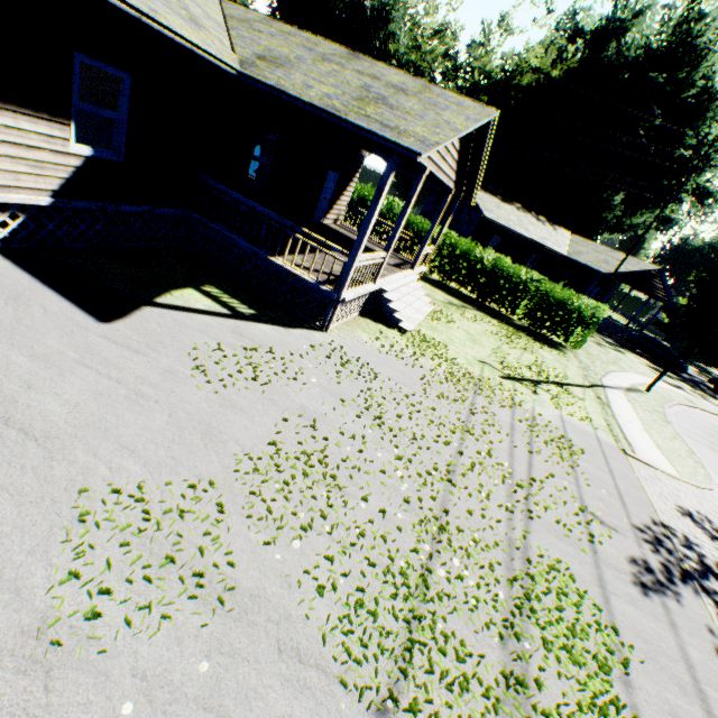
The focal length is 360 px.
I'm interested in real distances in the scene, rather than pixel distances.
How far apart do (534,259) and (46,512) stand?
4058cm

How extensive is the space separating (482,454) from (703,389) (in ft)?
107

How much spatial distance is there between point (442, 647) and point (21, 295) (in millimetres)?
7838

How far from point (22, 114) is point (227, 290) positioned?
4.47 m

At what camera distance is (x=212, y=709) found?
2.78 m

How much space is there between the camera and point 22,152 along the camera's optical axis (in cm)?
613

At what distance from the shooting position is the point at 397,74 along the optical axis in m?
10.8

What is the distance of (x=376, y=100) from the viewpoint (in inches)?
329

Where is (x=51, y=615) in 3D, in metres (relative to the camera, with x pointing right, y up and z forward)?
(-2.45, -2.04, 2.85)

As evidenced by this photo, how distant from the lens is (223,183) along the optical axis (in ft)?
34.0

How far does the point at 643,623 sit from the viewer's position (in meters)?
5.29

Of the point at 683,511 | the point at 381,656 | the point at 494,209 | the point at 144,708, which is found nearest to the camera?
the point at 144,708

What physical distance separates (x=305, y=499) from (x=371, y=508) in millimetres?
972

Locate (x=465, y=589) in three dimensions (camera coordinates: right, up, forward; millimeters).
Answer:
(1347, -2930, 4562)

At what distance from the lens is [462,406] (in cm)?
888

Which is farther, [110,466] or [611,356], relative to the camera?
[611,356]

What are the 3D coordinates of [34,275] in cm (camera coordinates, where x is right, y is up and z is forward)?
(-581, 149, 642)

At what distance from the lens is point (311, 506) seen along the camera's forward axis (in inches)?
181

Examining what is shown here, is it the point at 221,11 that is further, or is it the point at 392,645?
the point at 221,11

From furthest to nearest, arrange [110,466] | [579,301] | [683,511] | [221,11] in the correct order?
[579,301] > [221,11] > [683,511] > [110,466]

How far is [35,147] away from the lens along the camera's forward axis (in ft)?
20.5

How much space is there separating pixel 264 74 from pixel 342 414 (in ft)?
24.2

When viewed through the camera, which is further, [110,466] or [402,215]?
[402,215]
